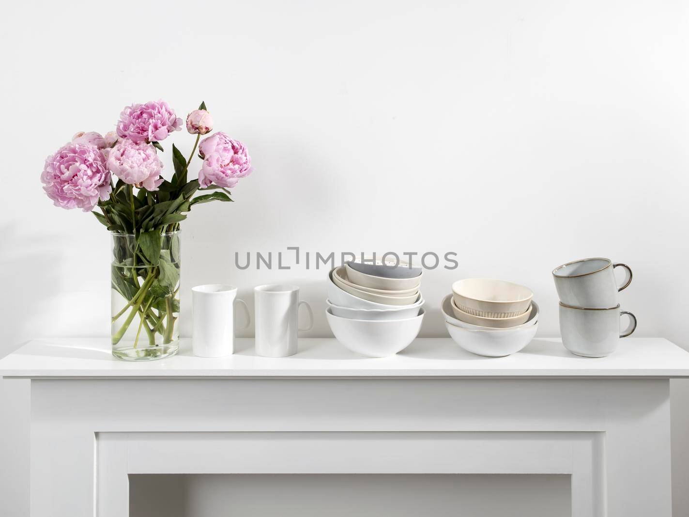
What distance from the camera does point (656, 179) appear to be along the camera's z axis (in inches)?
40.4

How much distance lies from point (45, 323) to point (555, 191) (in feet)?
3.50

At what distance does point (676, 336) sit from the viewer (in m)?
1.04

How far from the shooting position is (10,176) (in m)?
1.02

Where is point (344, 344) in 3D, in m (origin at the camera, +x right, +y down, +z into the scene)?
(0.00, 0.15, 0.89)

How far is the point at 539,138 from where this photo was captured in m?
1.02

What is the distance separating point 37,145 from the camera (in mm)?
1018

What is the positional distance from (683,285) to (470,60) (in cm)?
63

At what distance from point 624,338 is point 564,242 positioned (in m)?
0.23

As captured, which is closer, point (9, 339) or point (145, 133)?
point (145, 133)

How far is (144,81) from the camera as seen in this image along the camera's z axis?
1015 mm

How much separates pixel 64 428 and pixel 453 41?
1.01 meters

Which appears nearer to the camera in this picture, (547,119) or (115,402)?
(115,402)

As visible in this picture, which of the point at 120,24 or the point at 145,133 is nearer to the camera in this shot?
the point at 145,133

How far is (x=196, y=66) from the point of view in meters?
1.02

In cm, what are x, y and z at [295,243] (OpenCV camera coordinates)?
(-10, -3, 104)

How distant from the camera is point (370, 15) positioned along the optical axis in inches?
39.9

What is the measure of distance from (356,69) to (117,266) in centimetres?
59

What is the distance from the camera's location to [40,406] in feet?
2.81

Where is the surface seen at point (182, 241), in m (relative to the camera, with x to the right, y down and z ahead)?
(-0.33, -0.03, 1.04)

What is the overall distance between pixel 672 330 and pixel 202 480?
1.02 meters
